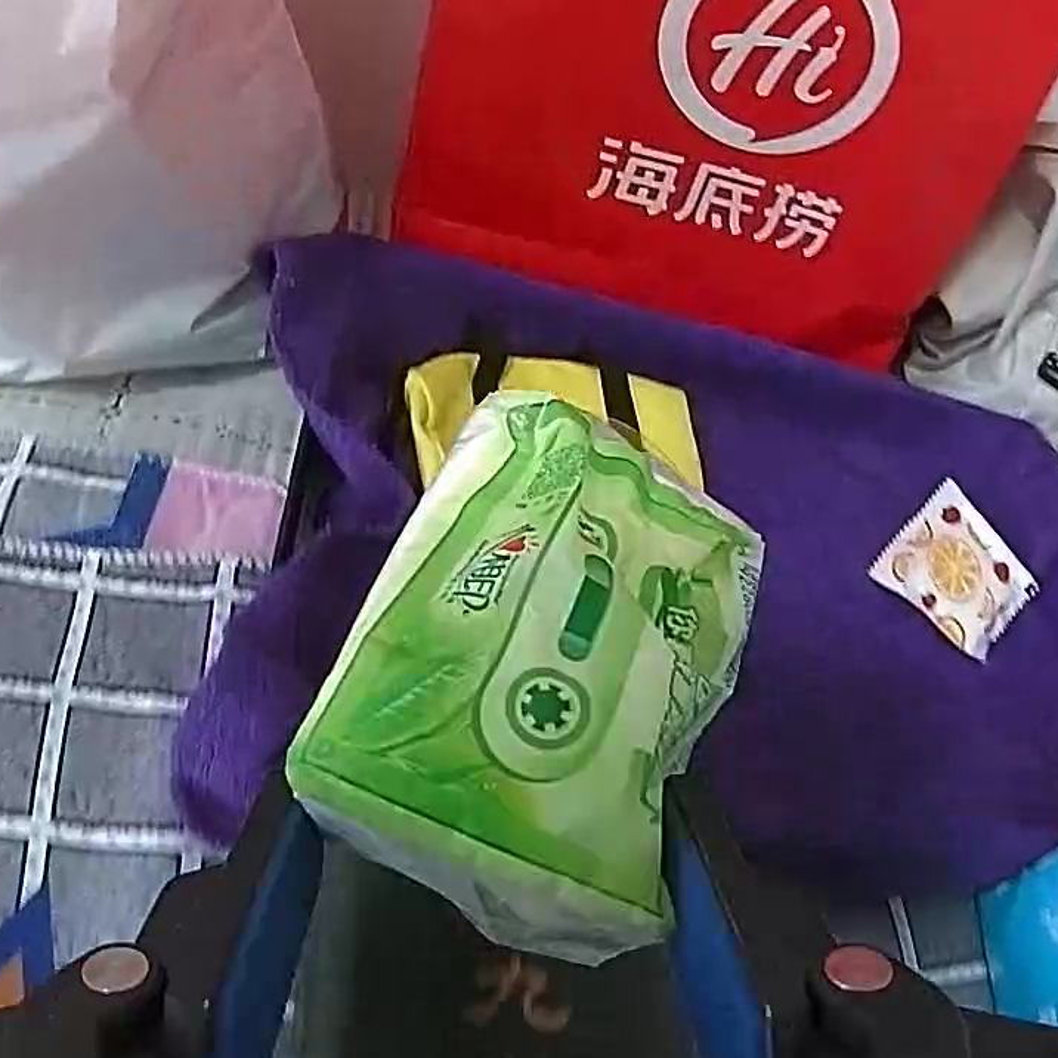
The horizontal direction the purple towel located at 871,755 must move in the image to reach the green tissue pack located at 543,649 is left.
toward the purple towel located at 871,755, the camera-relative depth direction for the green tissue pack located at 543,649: farther
